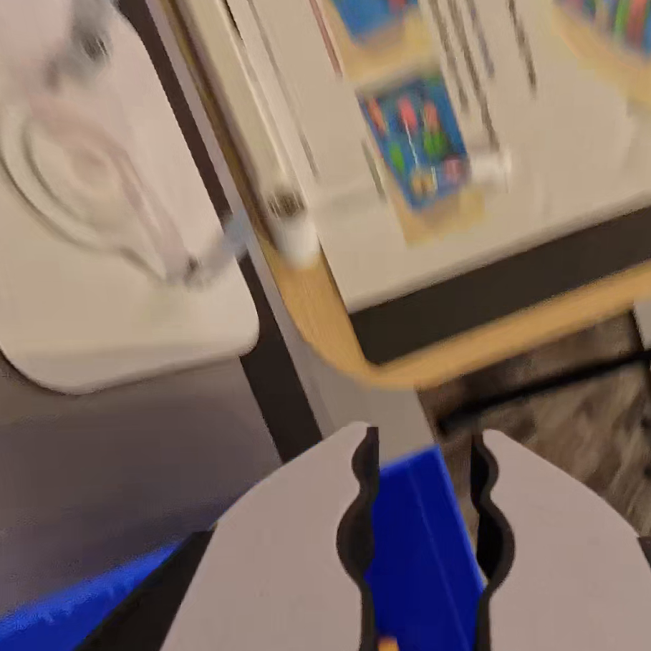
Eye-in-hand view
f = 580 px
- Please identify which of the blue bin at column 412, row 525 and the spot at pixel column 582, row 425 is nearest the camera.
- the blue bin at column 412, row 525
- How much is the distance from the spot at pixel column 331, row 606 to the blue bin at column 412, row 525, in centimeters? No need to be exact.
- about 33 centimeters
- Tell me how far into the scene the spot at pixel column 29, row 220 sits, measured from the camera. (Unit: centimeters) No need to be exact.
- about 36 centimeters
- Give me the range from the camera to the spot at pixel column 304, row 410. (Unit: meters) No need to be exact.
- about 0.44 meters
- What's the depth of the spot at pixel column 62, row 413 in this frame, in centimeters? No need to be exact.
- about 32 centimeters
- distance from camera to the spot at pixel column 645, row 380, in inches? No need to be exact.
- about 160 inches
